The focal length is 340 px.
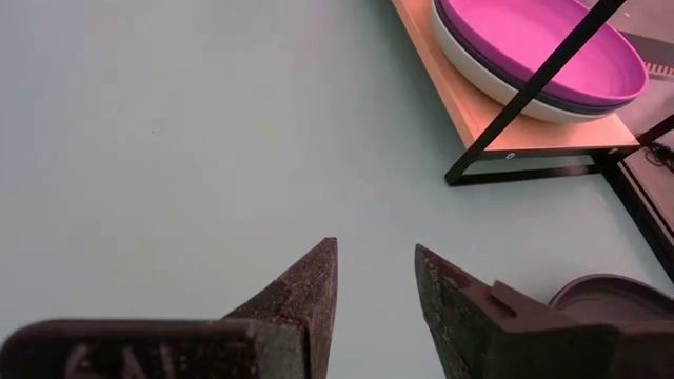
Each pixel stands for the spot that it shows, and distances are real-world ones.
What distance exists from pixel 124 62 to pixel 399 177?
23.1 cm

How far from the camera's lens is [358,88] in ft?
1.041

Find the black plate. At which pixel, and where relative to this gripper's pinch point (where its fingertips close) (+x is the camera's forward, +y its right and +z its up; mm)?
(617,300), offset (142, 197, -63)

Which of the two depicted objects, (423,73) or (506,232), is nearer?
(506,232)

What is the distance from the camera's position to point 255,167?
0.244 m

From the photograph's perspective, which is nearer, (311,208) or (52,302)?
(52,302)

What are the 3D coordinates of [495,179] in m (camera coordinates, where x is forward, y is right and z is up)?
(0.308, 0.142, 0.011)

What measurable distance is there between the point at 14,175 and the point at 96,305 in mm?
95

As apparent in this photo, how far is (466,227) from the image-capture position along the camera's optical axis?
270 millimetres

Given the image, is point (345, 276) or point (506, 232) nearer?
point (345, 276)

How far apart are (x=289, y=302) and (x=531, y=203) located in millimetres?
302

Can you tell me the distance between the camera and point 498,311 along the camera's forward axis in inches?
2.40

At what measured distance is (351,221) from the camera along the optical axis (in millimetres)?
244

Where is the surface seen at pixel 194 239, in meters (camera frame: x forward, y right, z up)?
(0.207, -0.088, -0.029)

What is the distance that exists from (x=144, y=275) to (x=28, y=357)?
0.565 ft

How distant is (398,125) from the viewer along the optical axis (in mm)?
308

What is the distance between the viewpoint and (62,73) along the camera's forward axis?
0.238m

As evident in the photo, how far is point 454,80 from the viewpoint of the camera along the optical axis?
285 mm
